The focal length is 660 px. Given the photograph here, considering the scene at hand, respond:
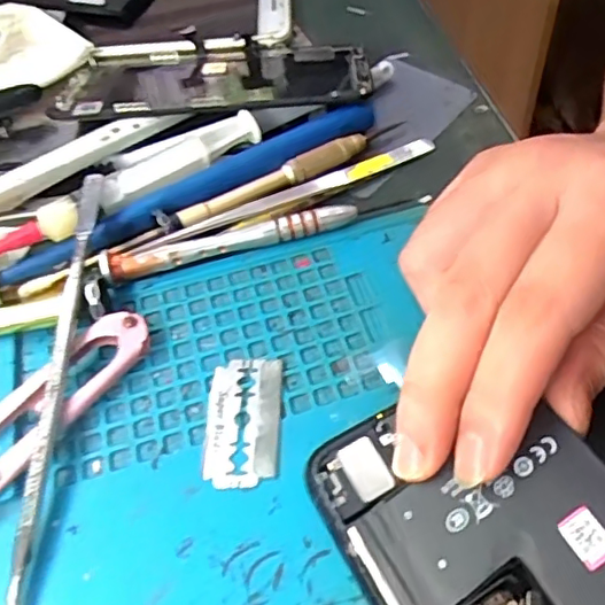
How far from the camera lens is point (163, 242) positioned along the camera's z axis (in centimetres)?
23.9

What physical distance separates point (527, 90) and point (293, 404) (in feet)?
2.346

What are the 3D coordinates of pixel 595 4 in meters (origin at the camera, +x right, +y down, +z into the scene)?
(0.570, -0.581, 1.200)

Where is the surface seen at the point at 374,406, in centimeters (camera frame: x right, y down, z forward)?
(2.3, 3.2, 20.7)

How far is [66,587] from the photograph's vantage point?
0.608 feet

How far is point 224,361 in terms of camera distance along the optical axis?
0.729ft

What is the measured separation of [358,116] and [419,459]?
0.514 ft

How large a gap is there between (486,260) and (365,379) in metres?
0.059

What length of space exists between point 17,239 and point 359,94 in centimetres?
14.6

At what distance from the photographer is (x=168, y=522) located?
19.3 cm

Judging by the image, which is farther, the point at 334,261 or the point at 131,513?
the point at 334,261

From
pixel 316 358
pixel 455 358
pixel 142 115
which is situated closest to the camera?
pixel 455 358

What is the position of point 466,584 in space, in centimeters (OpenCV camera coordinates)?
(4.1, 6.9, 16.4)

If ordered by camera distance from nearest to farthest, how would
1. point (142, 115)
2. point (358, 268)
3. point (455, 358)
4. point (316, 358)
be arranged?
point (455, 358) < point (316, 358) < point (358, 268) < point (142, 115)

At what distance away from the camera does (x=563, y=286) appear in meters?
0.163

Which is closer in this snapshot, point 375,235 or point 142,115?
point 375,235

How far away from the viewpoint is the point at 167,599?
18.1 centimetres

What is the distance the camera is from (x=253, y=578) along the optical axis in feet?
0.597

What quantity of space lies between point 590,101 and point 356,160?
1.261 metres

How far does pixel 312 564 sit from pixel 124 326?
3.77 inches

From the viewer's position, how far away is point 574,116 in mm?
1337

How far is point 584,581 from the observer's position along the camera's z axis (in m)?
0.155

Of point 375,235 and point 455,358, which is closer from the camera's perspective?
point 455,358
